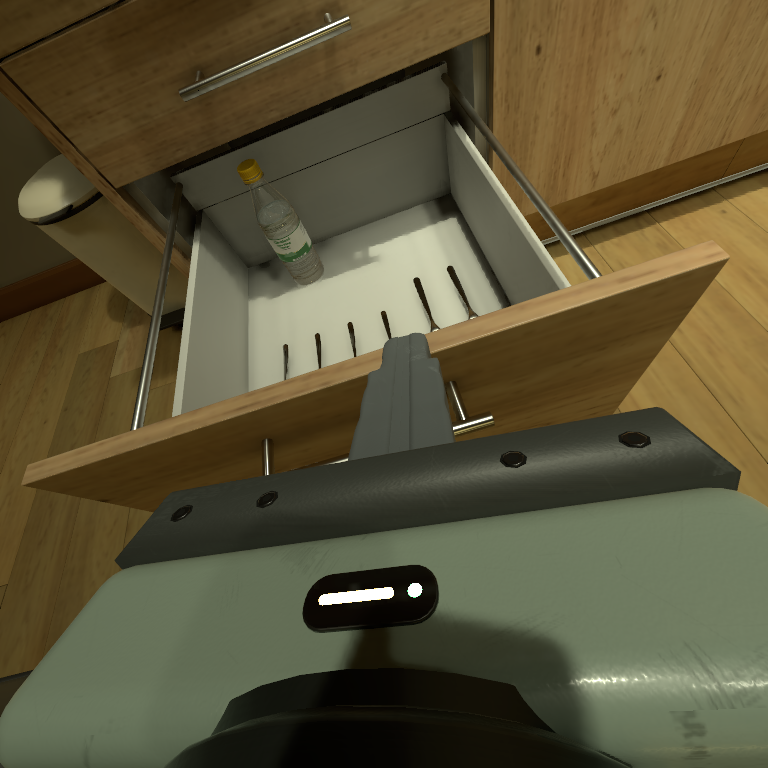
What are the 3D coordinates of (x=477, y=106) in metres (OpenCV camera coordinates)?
(0.136, -0.404, 0.517)

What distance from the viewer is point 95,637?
0.180 feet

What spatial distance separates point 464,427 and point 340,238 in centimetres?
58.8

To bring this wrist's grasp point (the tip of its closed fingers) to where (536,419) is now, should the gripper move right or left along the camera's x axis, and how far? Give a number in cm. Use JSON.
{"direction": "right", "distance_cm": 15.4}

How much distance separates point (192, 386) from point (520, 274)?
1.473 ft

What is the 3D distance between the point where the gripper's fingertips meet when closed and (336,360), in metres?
0.404

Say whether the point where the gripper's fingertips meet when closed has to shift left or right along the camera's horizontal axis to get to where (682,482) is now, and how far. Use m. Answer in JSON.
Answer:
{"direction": "right", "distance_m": 0.032}

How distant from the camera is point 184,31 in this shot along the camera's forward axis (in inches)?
15.04

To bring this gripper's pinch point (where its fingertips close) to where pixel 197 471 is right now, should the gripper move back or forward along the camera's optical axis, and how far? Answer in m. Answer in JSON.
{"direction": "forward", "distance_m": 0.140}

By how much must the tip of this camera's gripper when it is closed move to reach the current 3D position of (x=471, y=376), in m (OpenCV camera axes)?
(0.056, 0.008, 0.095)

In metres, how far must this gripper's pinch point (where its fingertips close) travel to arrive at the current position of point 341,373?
0.081

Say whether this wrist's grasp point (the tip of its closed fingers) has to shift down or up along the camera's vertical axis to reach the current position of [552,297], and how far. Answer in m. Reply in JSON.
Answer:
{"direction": "up", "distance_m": 0.044}

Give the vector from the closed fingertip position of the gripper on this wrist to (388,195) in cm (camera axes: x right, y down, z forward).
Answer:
(-0.5, -34.7, 49.7)

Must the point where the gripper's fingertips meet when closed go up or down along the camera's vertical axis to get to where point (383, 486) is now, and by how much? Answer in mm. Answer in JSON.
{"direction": "down", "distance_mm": 34}

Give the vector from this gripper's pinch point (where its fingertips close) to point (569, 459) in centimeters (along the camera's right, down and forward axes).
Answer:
(1.9, 2.7, -12.2)

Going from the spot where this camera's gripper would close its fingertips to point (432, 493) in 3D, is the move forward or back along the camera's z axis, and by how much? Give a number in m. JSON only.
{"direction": "back", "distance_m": 0.121}

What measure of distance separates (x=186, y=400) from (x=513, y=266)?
18.01 inches

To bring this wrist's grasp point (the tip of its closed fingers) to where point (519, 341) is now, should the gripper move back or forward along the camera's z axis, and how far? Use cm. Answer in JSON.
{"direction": "forward", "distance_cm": 6.7}

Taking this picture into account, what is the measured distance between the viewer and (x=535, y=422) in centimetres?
39.8

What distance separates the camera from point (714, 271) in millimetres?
229
